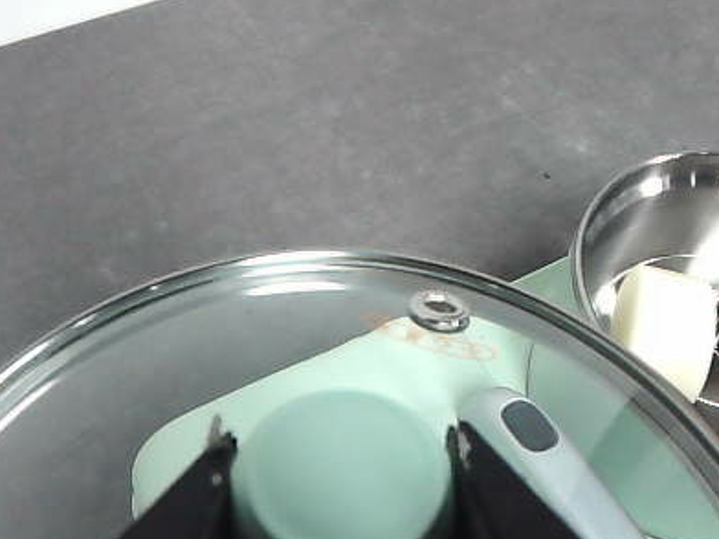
What's nearer the camera in this picture, point (221, 521) or the smooth bun located at (664, 332)? Format: JSON
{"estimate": "point (221, 521)"}

Tell me which of point (593, 222) and point (503, 2) sits nearer to the lens. Format: JSON
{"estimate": "point (593, 222)"}

Point (241, 81) vs point (571, 538): is the first one farther from the camera? Format: JSON
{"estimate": true}

Estimate depth: point (371, 290). Report lengths in inches. Format: JSON
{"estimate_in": 7.0}

